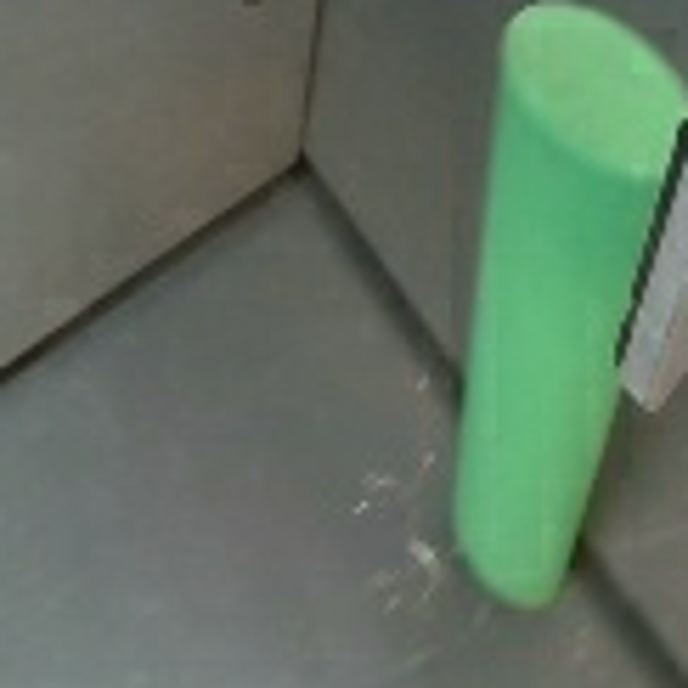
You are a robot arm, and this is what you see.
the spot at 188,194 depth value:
343 mm
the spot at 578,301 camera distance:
188 mm
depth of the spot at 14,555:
297 mm
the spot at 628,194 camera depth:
164 mm
